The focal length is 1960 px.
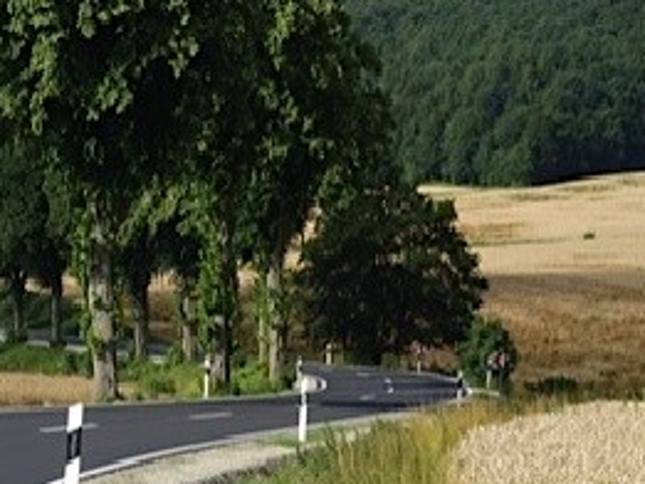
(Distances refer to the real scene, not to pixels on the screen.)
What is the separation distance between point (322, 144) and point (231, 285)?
452cm

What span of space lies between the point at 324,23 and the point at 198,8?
1165 cm

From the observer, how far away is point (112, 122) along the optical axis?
1619 inches

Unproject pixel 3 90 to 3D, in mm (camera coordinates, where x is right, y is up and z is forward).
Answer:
(-6519, 3115, 39834)

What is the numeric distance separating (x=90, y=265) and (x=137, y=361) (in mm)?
28737

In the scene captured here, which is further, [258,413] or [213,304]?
[213,304]

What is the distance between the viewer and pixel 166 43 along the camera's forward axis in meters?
40.1

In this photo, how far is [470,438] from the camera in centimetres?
2515

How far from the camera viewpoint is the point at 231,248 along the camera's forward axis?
54172 millimetres

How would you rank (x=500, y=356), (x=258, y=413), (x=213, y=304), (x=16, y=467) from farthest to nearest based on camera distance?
(x=500, y=356) → (x=213, y=304) → (x=258, y=413) → (x=16, y=467)

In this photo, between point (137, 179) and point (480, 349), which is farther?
point (480, 349)

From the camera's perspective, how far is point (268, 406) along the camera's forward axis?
135 feet

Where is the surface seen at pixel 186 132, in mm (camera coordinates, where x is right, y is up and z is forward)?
(-2890, 2341, 41639)

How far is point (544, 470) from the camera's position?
20.0 meters

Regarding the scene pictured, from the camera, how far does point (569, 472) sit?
19818 millimetres

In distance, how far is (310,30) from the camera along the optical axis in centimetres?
5230

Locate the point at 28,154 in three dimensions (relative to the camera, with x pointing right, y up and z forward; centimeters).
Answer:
(-640, 191, 4240)

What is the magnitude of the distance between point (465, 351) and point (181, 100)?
38.3 metres

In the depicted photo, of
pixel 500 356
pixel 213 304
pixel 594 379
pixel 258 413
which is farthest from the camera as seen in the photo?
pixel 594 379

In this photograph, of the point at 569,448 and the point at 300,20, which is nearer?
the point at 569,448

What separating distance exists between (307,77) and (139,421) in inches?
820

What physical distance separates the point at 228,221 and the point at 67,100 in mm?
13244

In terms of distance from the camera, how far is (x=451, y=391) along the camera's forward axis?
51.7 meters
